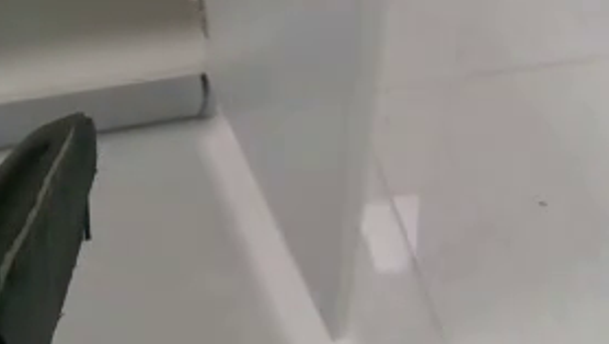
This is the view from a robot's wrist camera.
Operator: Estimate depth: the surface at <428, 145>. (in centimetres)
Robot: around 94.0cm
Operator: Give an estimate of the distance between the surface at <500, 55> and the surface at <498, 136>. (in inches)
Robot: around 6.2in
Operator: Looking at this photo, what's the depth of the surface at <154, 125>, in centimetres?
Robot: around 95.1cm
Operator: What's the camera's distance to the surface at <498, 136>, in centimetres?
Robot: around 94.9cm
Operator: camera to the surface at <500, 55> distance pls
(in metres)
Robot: around 1.042m
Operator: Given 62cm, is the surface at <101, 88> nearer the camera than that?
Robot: no
